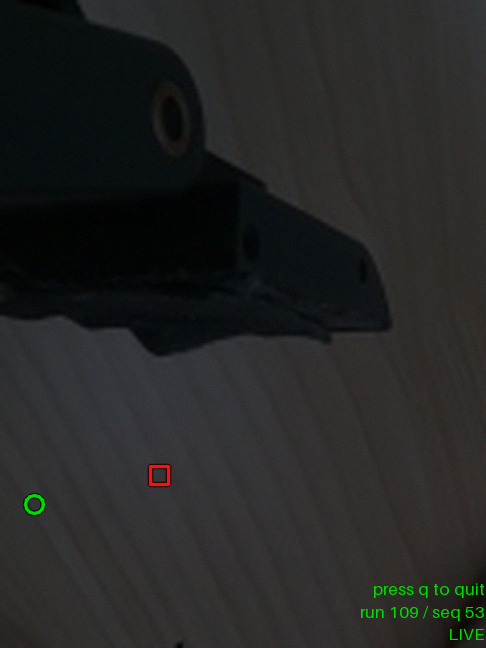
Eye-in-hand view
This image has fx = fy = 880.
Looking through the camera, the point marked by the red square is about 16.0 cm away.
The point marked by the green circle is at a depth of 14.8 cm.
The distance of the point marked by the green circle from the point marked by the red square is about 2.3 cm.
